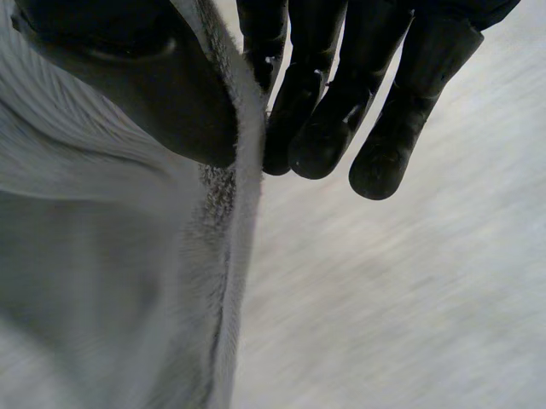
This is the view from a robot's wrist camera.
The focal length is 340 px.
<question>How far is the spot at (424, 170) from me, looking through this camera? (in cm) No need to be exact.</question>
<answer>48 cm</answer>
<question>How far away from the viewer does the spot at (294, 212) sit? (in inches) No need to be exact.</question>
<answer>19 in</answer>
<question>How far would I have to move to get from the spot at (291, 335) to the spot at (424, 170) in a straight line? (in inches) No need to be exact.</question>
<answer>12 in</answer>
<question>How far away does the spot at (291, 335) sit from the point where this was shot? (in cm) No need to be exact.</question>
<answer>51 cm</answer>
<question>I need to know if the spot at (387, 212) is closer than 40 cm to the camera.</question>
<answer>No</answer>
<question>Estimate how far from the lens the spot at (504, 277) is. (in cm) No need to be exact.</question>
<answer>48 cm</answer>
